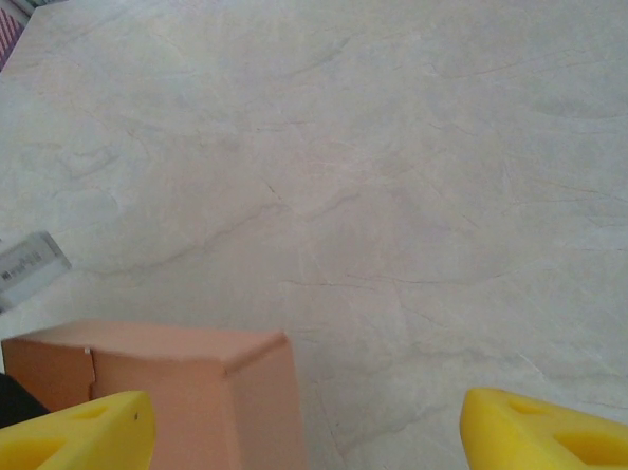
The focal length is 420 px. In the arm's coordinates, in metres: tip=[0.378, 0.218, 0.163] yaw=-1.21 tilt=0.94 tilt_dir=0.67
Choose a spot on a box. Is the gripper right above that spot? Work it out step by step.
Box: pixel (221, 388)
Spot straight below the gripper: (413, 425)
Offset right in the picture: about -0.046 m
Offset up in the picture: about 0.010 m
Picture right, in the arm's axes = (cos(yaw), sin(yaw)) = (cos(-1.21), sin(-1.21)) = (0.353, -0.936)
Picture up, in the arm's axes = (-sin(yaw), cos(yaw)) = (0.936, 0.353)
Move = offset right * picture right + offset up * picture up = -0.046 * (0.353, -0.936) + 0.010 * (0.936, 0.353) = (-0.007, 0.047) m
Goal = tip + move = (0.378, 0.218) + (-0.007, 0.047) = (0.371, 0.265) m
Distance to move = sqrt((-0.007)^2 + 0.047^2) = 0.048 m
Lined up (within 0.02 m)? 0.048 >= 0.02, so no
